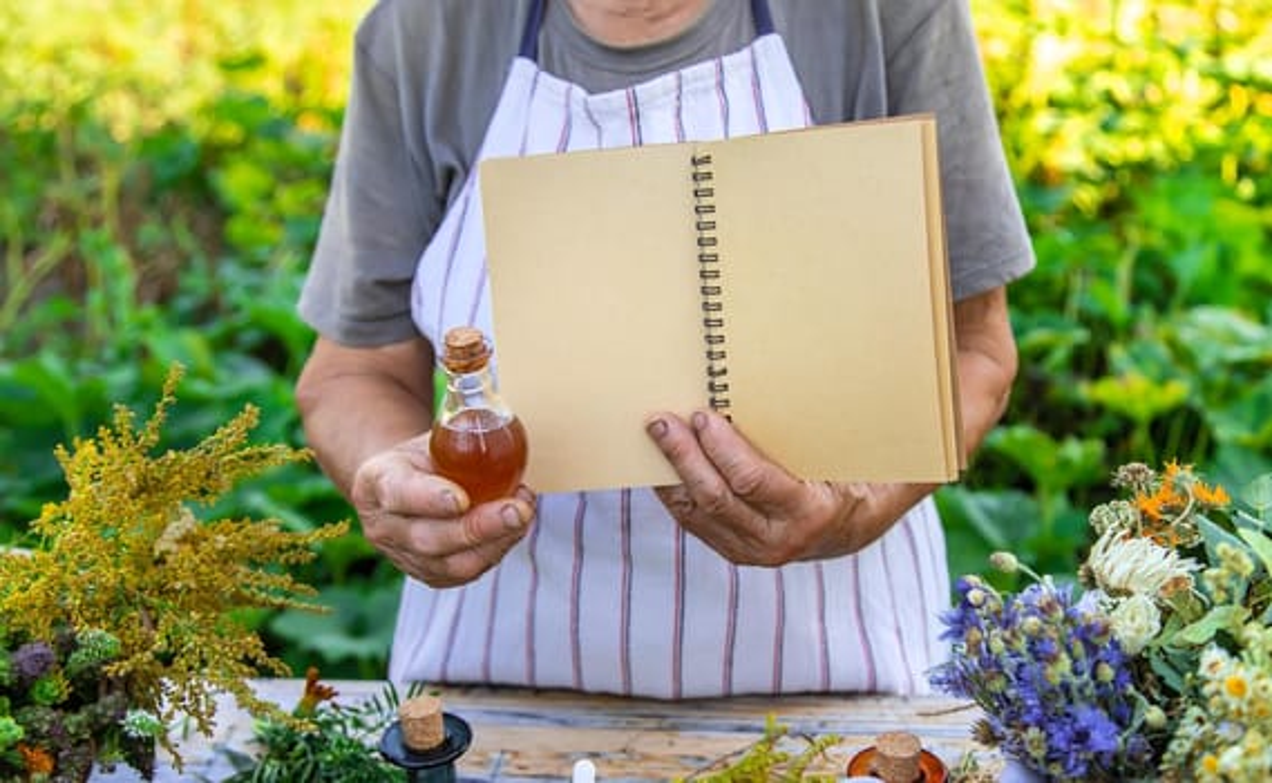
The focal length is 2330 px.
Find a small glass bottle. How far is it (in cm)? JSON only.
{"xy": [475, 423], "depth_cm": 139.9}
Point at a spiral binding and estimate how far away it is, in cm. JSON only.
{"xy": [709, 282], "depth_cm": 144.4}
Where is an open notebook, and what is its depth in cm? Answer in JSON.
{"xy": [729, 300], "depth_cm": 144.4}
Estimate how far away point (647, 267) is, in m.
1.448
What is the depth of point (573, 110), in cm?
167.8
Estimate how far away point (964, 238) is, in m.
1.669
